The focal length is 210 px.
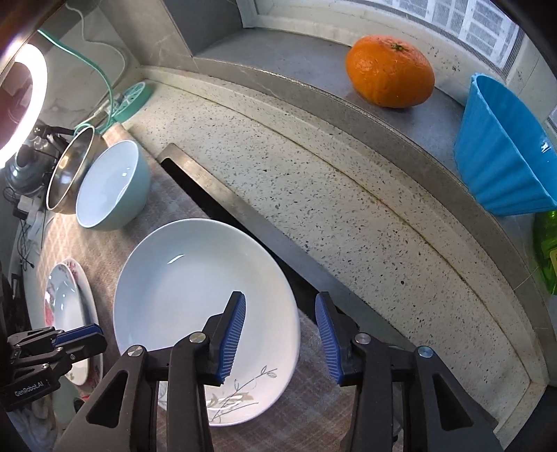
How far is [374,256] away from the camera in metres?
0.20

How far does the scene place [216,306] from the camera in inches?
6.99

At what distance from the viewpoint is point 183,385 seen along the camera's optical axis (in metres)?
0.05

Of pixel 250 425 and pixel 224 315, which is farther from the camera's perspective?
pixel 250 425

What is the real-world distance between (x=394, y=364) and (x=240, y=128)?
30.1cm

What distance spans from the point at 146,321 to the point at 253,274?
12.9 cm

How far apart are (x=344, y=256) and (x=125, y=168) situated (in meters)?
0.27

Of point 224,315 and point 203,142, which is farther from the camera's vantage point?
point 203,142

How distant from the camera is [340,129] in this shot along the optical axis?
179 mm

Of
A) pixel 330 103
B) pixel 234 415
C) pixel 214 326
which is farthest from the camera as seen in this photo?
pixel 330 103

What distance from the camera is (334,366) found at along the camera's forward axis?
0.229 ft

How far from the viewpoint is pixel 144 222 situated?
0.21 m

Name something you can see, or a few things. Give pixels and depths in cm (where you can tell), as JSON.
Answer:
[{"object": "blue fluted cup", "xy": [501, 153]}, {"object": "pale blue bowl", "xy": [111, 184], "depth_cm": 20.1}, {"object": "grey leaf sprig", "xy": [230, 398], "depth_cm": 14.5}, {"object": "steel bowl", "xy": [68, 170]}]

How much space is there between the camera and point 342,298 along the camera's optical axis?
193 mm

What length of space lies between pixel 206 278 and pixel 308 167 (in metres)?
0.16

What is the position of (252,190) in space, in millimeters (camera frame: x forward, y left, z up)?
(237, 31, 57)

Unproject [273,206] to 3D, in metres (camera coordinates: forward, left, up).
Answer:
(0.229, 0.007, 0.038)

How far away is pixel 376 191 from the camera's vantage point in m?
0.20
